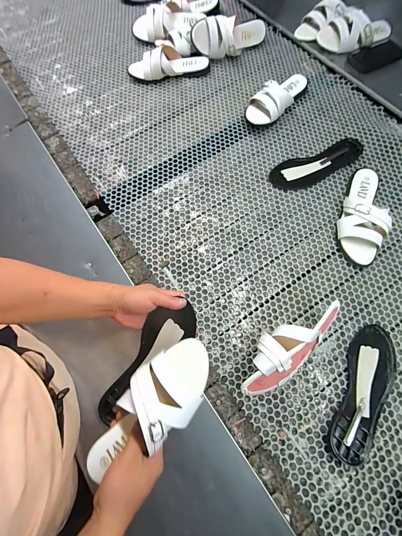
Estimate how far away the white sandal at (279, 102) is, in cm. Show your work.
Endpoints: (298, 73), (251, 124)
True size ≈ 19.7 cm
Size in pixels = √((298 − 251)² + (124 − 73)²) = 69 px
Focal length ≈ 250 px
Distance from the camera = focal length × true size / size in pixels = 250 × 19.7 / 69 = 71.4 cm
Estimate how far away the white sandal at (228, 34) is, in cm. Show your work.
Endpoints: (191, 41), (266, 30)
True size ≈ 23.2 cm
Size in pixels = √((266 − 191)² + (41 − 30)²) = 76 px
Distance from the camera = focal length × true size / size in pixels = 250 × 23.2 / 76 = 76.3 cm
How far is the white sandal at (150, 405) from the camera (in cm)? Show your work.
Endpoints: (182, 339), (98, 484)
True size ≈ 23.5 cm
Size in pixels = √((182 − 98)² + (484 − 339)²) = 168 px
Distance from the camera = focal length × true size / size in pixels = 250 × 23.5 / 168 = 35.0 cm
